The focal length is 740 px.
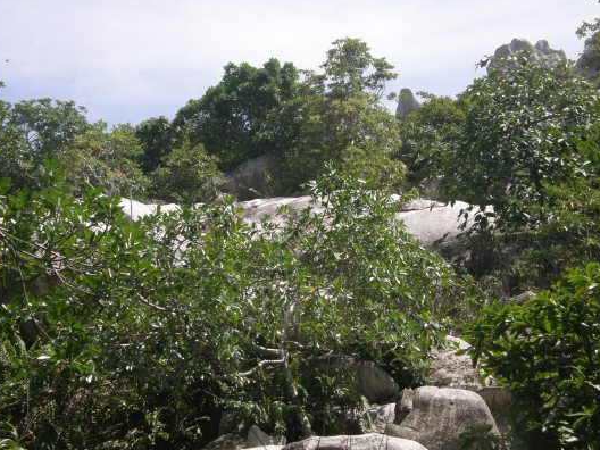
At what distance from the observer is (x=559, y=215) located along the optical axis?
10.8 m

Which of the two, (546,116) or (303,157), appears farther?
(303,157)

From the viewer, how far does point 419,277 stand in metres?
9.23

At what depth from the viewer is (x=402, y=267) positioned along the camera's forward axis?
29.7 feet

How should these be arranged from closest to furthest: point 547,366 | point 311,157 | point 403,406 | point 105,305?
point 547,366 → point 105,305 → point 403,406 → point 311,157

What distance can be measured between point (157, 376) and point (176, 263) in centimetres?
129

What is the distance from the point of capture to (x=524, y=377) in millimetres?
4009

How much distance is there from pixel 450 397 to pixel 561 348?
3.84 meters

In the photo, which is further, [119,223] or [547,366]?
[119,223]

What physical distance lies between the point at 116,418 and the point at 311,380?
235 cm

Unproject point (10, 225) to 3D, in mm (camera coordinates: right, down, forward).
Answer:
(-1721, 3, 4424)

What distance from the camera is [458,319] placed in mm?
10393

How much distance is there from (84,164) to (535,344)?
72.8 ft

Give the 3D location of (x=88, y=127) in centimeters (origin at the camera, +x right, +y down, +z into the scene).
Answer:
(-919, -421, 3217)

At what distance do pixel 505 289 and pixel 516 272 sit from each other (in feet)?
1.58

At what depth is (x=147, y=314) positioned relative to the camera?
25.8 feet

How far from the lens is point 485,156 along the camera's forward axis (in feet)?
38.5

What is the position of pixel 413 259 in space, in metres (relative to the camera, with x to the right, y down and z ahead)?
(1.40, 0.43, 9.19)

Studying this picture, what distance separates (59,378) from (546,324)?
609cm

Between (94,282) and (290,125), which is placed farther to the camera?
(290,125)

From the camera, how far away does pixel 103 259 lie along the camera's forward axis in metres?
4.82

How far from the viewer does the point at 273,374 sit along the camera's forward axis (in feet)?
29.4

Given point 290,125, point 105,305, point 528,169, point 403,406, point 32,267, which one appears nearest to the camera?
point 32,267
